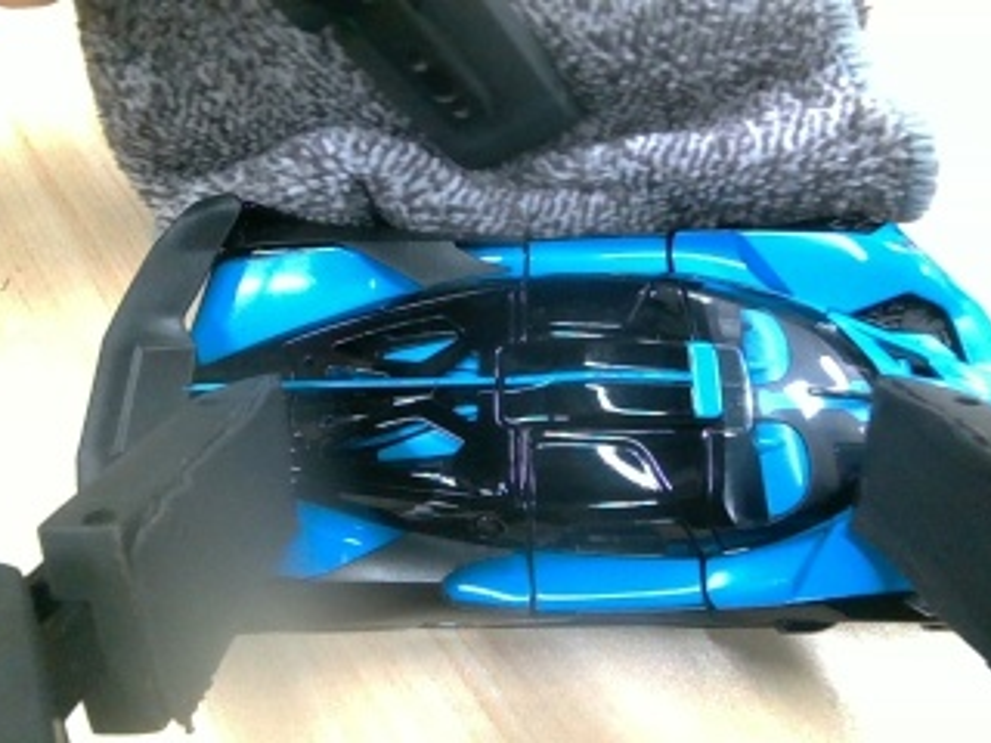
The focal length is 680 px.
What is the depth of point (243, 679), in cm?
11.4
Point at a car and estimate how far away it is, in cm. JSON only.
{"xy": [580, 400], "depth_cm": 9.4}
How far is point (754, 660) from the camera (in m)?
0.113
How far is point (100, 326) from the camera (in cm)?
14.2
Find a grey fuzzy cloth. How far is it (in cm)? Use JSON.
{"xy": [735, 131], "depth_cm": 11.2}
